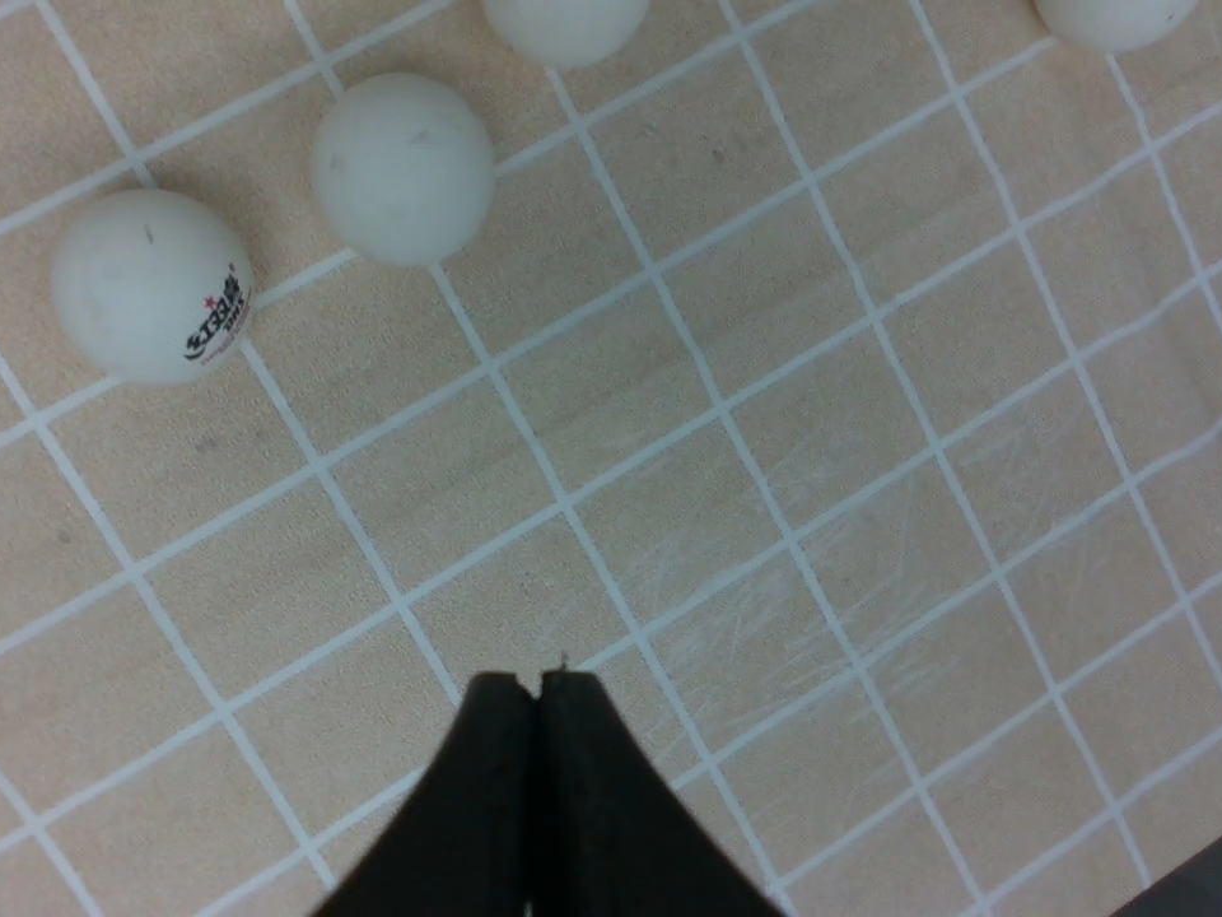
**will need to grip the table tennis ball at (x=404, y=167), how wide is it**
Looks like 38 mm.

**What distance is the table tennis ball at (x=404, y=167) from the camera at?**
232 mm.

